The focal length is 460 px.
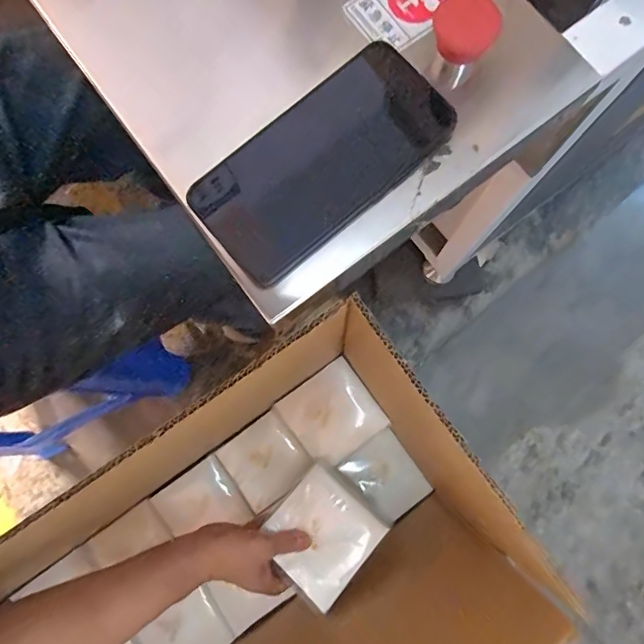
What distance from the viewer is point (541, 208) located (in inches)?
38.88

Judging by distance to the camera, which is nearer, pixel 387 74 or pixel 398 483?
pixel 387 74

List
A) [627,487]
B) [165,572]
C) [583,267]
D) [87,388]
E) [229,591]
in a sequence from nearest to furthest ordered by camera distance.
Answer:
[165,572]
[229,591]
[87,388]
[627,487]
[583,267]

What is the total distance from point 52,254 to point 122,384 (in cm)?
44.6

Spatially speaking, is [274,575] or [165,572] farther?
[274,575]

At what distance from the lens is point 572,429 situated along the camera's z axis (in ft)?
3.14

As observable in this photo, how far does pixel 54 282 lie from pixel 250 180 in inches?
11.89

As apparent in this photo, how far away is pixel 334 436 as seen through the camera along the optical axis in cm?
61.8

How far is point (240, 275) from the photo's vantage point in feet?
0.90

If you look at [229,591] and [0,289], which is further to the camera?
[229,591]

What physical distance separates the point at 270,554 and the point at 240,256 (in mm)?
379

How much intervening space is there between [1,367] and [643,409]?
1133 mm

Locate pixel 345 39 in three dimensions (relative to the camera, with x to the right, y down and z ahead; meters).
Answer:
(0.029, -0.335, 0.544)

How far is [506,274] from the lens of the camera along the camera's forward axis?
39.64 inches

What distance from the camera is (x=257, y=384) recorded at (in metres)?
0.66

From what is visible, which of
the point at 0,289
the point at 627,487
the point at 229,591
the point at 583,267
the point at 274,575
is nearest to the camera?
the point at 0,289

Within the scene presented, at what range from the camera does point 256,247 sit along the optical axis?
281 mm

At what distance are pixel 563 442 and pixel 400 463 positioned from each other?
1.571ft

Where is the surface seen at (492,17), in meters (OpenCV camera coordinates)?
(0.099, -0.177, 0.264)

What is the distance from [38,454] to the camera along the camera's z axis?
97.0cm

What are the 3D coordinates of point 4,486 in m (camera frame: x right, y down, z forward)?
(-0.667, 0.346, 0.968)

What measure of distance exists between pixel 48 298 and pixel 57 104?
0.24 meters

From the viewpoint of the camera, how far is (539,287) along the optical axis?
1.01m
